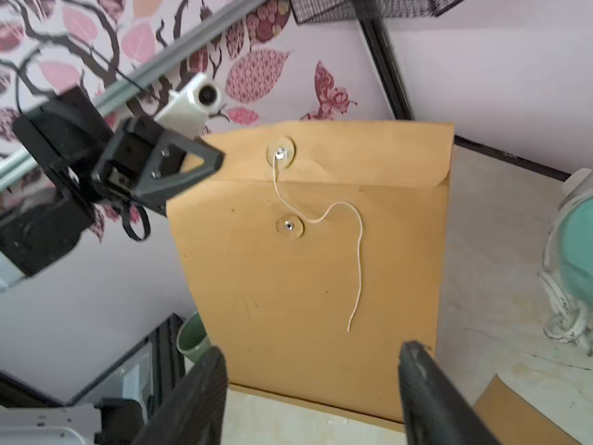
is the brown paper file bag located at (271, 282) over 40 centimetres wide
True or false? False
